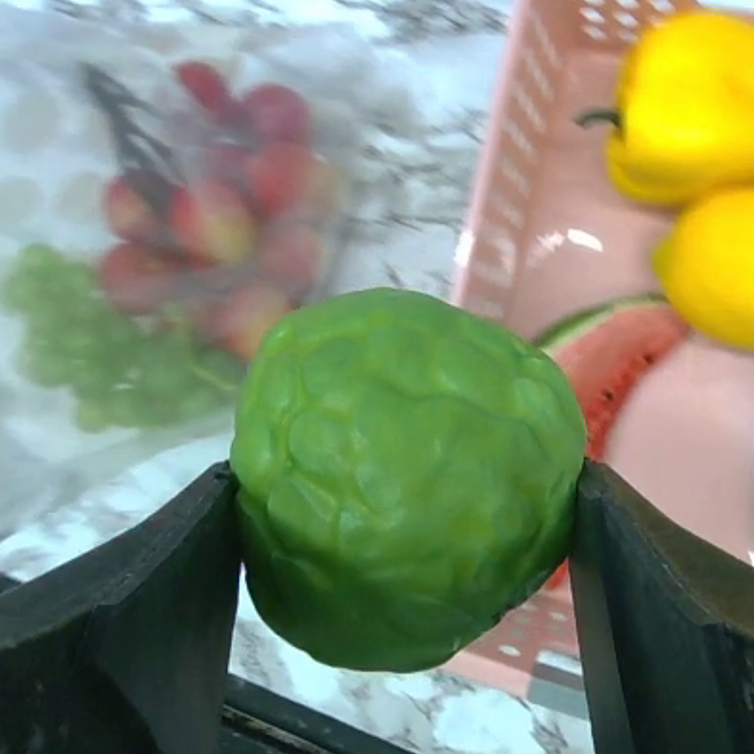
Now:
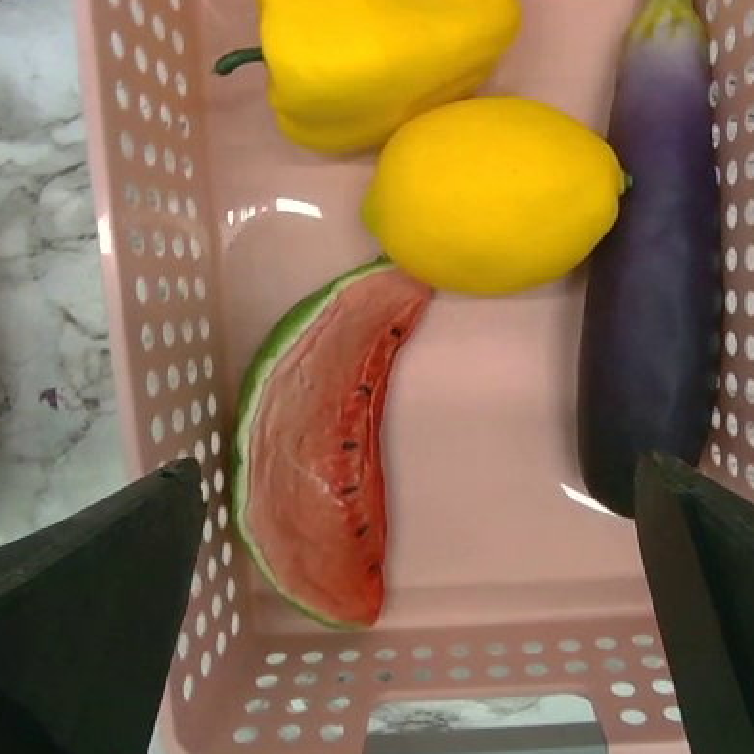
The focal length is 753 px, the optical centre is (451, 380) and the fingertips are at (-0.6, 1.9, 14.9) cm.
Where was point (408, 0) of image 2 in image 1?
[746, 104]
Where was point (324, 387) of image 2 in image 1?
[580, 383]
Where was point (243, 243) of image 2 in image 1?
[545, 256]
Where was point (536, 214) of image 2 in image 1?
out of view
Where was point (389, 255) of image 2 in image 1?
[665, 295]
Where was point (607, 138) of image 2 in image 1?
out of view
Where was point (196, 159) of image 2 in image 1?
[533, 183]
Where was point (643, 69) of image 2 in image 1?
out of view
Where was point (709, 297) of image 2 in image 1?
out of view
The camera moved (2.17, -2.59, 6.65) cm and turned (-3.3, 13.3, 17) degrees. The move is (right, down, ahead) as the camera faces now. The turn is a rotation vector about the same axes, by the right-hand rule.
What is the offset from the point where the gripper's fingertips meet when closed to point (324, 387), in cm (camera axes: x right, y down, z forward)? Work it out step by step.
Same point in image 1: (580, 383)
Lens distortion: small
With the camera's turn undone = (580, 383) rotated by (3.3, -13.3, -17) degrees = (395, 328)
Shift in x = 395 − 324 = 71 px
Pixels from centre = 395 − 451 = -56 px
Depth = (focal length × move right − pixels from centre × move ahead) ÷ shift = (753 × 2.17 − (-56) × 6.65) ÷ 71 = (1634.01 − (-372.4)) ÷ 71 = 2006.41 ÷ 71 = 28.3 cm
Right of the camera = (x − centre x) × depth ÷ focal length = (324 − 451) × 28.3 ÷ 753 = -4.8 cm
Down from the camera = (y − centre y) × depth ÷ focal length = (387 − 380) × 28.3 ÷ 753 = 0.3 cm
From the fingertips = (right, down, depth) − fingertips = (-4.8, 0.3, 28.3) − (-0.6, 1.9, 14.9) = (-4.2, -1.6, 13.4) cm
Would the fingertips close on that exact spot? no
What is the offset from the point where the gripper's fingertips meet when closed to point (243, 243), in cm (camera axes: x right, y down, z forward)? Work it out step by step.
Same point in image 1: (545, 256)
Lens distortion: small
With the camera's turn undone = (545, 256) rotated by (3.3, -13.3, -17) degrees = (324, 214)
Shift in x = 324 − 243 = 81 px
Pixels from centre = 324 − 451 = -127 px
Depth = (focal length × move right − pixels from centre × move ahead) ÷ shift = (753 × 2.17 − (-127) × 6.65) ÷ 81 = (1634.01 − (-844.55)) ÷ 81 = 2478.56 ÷ 81 = 30.6 cm
Right of the camera = (x − centre x) × depth ÷ focal length = (243 − 451) × 30.6 ÷ 753 = -8.5 cm
Down from the camera = (y − centre y) × depth ÷ focal length = (243 − 380) × 30.6 ÷ 753 = -5.6 cm
From the fingertips = (right, down, depth) − fingertips = (-8.5, -5.6, 30.6) − (-0.6, 1.9, 14.9) = (-7.9, -7.5, 15.7) cm
Would the fingertips close on that exact spot? no
